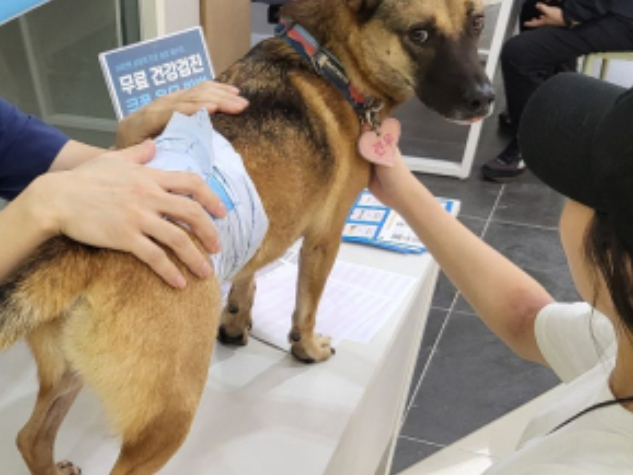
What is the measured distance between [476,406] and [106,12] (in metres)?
1.74

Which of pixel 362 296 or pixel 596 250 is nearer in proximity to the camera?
pixel 596 250

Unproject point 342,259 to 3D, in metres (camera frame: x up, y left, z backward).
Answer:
(-0.05, -0.05, -1.90)

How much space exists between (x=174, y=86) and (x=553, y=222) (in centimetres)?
212

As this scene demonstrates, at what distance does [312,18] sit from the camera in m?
1.75

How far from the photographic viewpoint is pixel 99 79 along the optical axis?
305cm

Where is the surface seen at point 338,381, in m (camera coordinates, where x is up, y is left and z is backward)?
(-0.24, -0.03, -1.50)

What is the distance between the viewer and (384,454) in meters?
2.12

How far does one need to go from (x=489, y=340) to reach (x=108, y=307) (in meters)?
2.23

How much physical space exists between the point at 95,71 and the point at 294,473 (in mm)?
2119

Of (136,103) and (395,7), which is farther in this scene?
(136,103)

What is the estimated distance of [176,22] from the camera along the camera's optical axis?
10.6 feet

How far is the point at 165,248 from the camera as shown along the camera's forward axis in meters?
1.09

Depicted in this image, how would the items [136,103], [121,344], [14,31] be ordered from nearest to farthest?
[121,344]
[136,103]
[14,31]

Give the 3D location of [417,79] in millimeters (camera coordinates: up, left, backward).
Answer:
(299, -185, -1768)

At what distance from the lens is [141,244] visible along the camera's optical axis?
103cm

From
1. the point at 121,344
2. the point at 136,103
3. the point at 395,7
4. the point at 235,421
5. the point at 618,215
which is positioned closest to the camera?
the point at 618,215

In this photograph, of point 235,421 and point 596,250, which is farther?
point 235,421

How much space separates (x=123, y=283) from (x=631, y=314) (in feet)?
1.77

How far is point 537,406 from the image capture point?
2.73m

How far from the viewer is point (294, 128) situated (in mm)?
1517

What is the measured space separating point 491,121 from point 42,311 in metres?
4.00

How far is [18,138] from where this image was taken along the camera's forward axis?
1559mm
